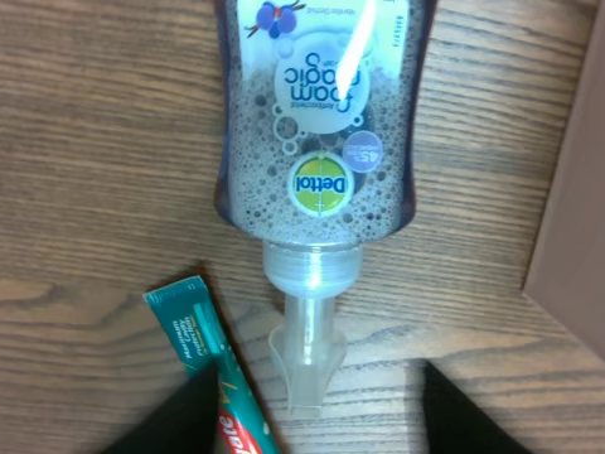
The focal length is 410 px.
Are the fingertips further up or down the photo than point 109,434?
In the photo, the fingertips appear further up.

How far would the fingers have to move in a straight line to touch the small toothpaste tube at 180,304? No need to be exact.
My estimate: 12 cm.

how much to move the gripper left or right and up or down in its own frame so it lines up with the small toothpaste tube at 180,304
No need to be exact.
It's 7 cm to the left and 5 cm down.

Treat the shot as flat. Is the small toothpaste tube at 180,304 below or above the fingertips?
In the shot, the small toothpaste tube at 180,304 is above the fingertips.

